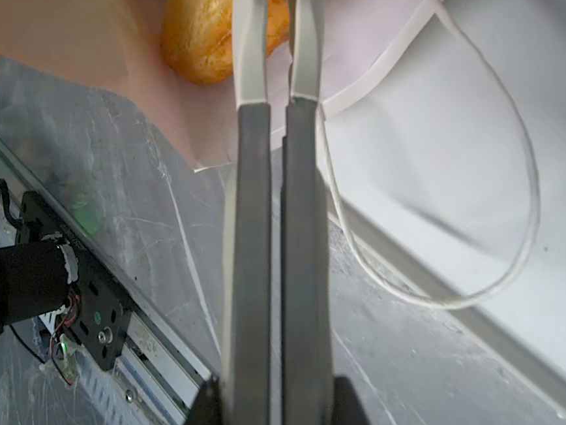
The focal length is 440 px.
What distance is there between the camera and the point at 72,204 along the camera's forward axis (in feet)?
1.417

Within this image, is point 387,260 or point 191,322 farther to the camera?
point 191,322

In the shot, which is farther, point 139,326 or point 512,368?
point 139,326

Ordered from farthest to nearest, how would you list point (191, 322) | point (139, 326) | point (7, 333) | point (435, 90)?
point (7, 333) > point (139, 326) > point (191, 322) > point (435, 90)

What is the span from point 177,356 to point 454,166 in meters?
0.251

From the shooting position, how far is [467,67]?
197 mm

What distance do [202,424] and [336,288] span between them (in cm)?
18.3

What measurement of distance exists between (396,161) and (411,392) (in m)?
0.111

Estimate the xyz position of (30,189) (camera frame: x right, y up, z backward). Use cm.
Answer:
(-27.8, 2.6, -47.8)

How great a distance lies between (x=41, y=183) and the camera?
466 mm

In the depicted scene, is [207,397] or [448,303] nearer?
[207,397]

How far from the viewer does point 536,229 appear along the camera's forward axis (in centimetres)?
19.2

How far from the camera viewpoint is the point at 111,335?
385 mm

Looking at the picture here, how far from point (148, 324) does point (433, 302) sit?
0.789 ft

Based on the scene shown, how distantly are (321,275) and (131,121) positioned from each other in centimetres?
32.1

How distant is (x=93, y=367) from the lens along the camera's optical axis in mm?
421

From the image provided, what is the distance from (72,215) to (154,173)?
14.0 centimetres

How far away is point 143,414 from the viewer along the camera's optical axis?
0.378m

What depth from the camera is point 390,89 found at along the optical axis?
0.722 ft

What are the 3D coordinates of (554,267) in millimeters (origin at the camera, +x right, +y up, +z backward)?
(112, -20, -191)

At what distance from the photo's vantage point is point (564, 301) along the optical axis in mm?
191

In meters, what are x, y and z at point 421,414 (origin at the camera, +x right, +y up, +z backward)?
(0.069, -0.093, -0.240)

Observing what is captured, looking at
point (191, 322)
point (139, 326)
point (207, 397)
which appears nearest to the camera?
point (207, 397)
